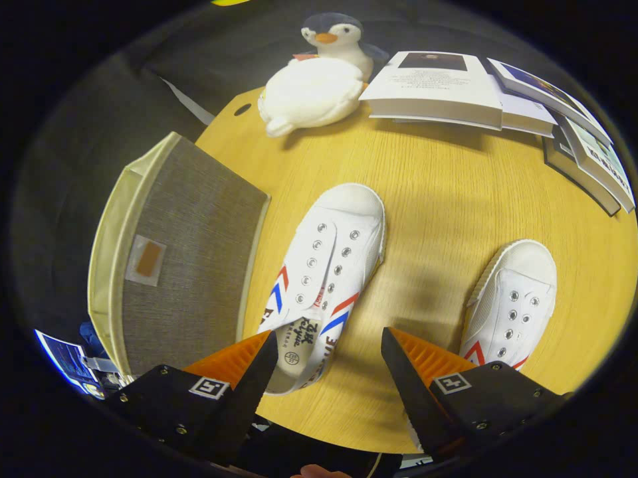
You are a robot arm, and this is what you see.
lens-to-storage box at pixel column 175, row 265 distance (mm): 172
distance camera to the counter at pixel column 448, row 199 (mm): 204
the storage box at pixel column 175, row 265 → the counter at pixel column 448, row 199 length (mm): 287
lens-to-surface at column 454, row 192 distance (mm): 203
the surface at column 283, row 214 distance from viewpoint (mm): 283
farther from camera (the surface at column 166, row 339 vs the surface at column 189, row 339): surface at column 189, row 339
